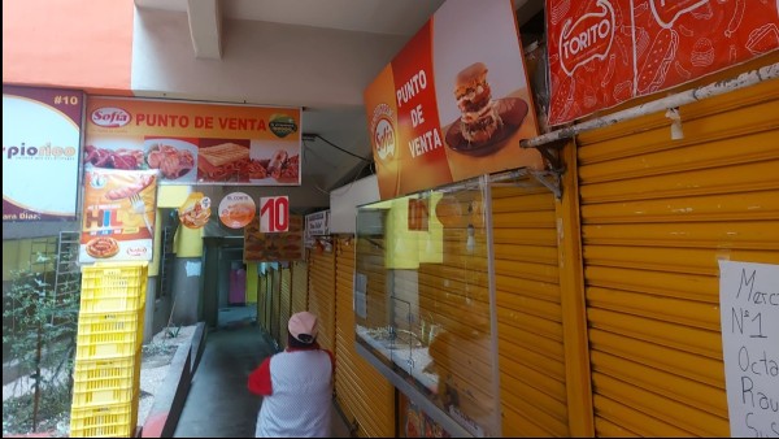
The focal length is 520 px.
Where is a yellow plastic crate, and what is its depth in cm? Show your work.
Position in the image: (107, 381)
Opposite edges: (73, 390), (139, 373)
Size in pixels = √((139 - 73)² + (390 - 373)²) = 68 px
Actual size ≈ 42.0 cm
Depth = focal length × actual size / size in pixels = 520 × 42.0 / 68 = 321.2 cm
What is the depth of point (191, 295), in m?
3.55
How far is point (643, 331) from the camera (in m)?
3.99
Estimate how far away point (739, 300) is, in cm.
343.7
